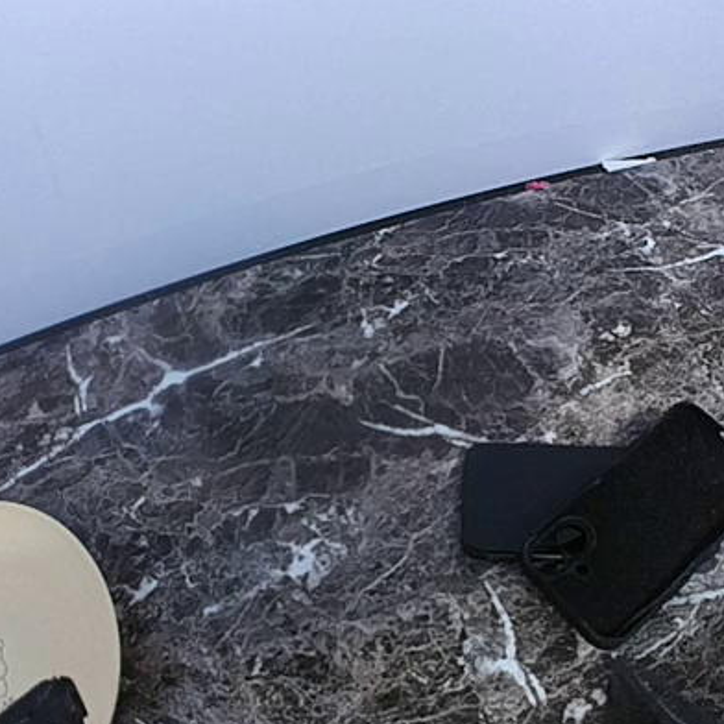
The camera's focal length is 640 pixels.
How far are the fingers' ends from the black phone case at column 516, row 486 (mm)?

approx. 263 mm

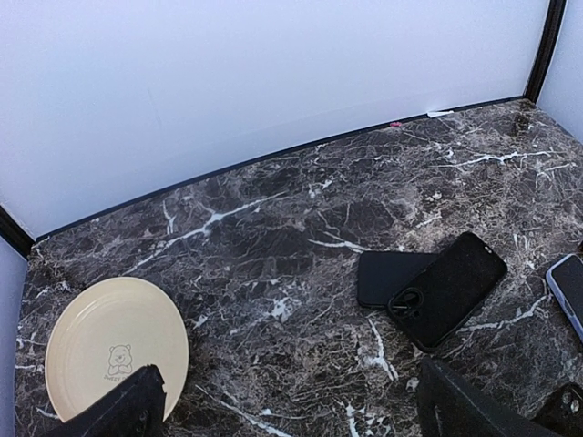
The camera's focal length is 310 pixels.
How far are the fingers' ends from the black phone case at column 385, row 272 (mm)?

approx. 265 mm

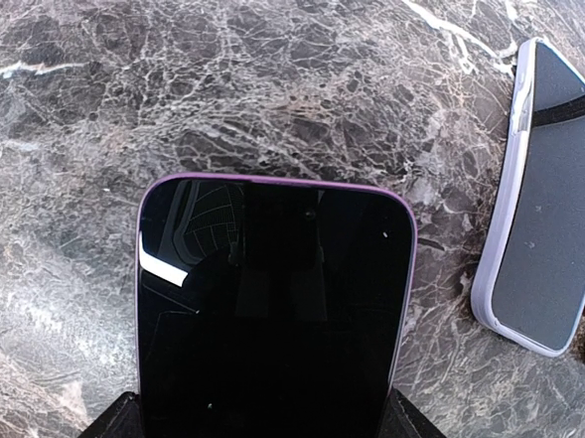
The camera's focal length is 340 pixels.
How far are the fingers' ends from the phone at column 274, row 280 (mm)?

approx. 41 mm

